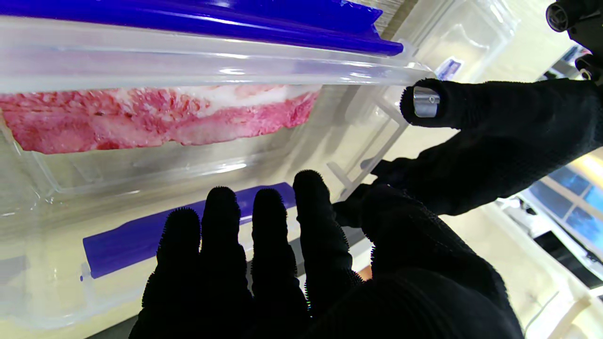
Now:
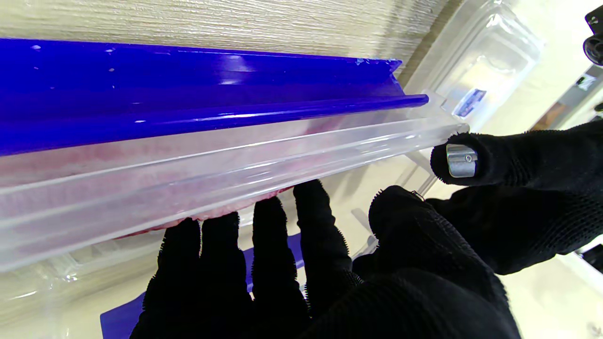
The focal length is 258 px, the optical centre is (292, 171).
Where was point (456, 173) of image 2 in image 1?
[420, 113]
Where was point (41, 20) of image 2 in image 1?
out of view
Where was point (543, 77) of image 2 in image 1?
[514, 60]
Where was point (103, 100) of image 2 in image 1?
out of view
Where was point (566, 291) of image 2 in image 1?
[513, 262]
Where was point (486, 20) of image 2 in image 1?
out of view
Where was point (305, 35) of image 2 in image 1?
out of view
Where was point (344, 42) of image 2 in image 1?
out of view
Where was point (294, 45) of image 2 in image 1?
out of view
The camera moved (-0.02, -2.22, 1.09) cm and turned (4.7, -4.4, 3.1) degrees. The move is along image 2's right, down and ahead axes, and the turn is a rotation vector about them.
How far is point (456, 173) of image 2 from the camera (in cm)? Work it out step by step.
In image 1: (420, 113)
Lens distortion: small
Corrected for the turn = (420, 113) rotated by (-4.7, 4.4, -3.1) degrees = (440, 125)
Disparity in y = 125 − 173 = -48 px
Pixels from centre = 125 − 171 = -46 px
Depth = (focal length × move down − pixels from centre × move ahead) ÷ disparity = (258 × (-2.22) − (-46) × 1.09) ÷ (-48) = (-572.76 − (-50.14)) ÷ (-48) = -522.62 ÷ (-48) = 10.9 cm
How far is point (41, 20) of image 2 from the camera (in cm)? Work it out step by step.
In image 1: out of view, so can't triangulate
Estimated depth ≈ 7.0 cm
